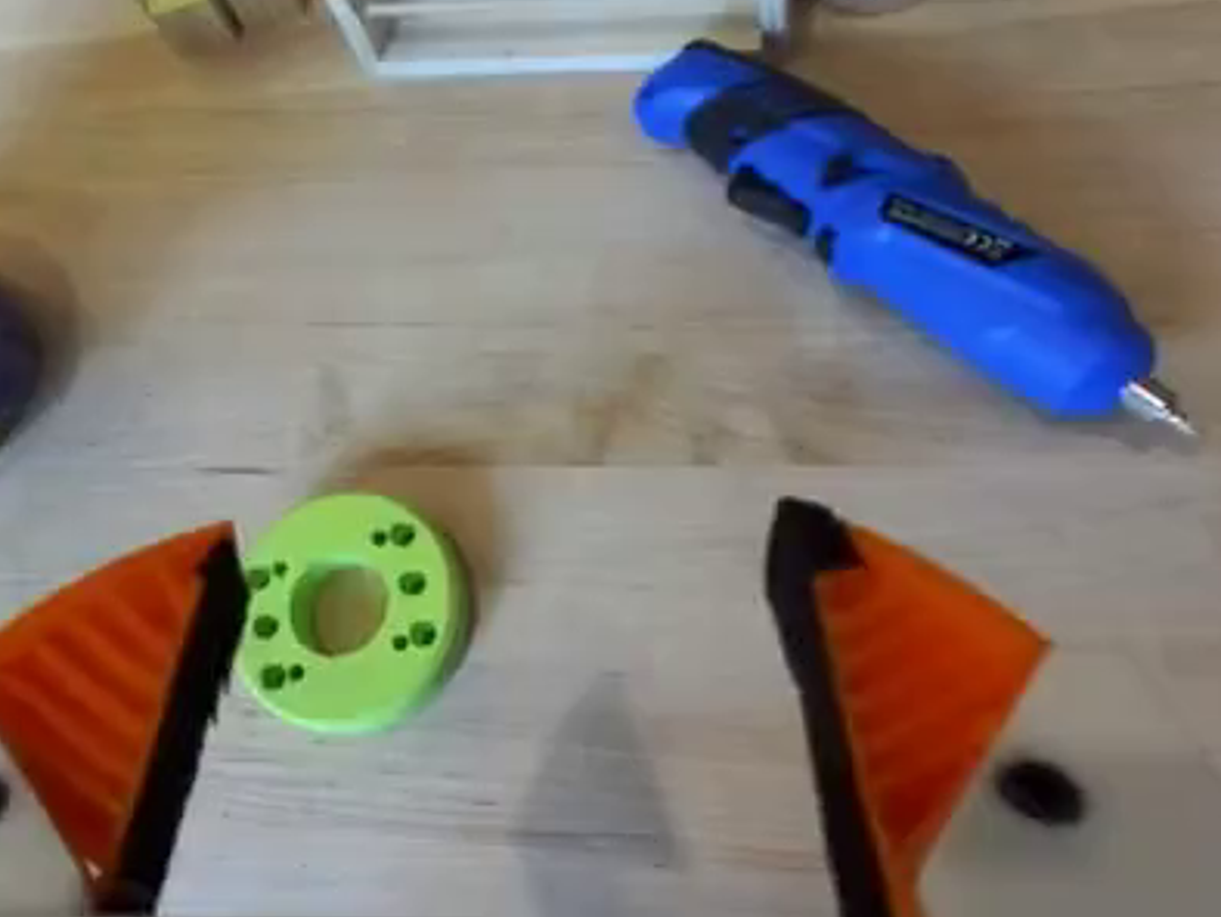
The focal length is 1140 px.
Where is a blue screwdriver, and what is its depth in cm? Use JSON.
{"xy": [1018, 305], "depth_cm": 37.2}
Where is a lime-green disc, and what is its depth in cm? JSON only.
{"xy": [354, 692], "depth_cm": 40.7}
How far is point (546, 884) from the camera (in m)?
0.388
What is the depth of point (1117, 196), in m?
0.420
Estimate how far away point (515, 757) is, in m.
0.405
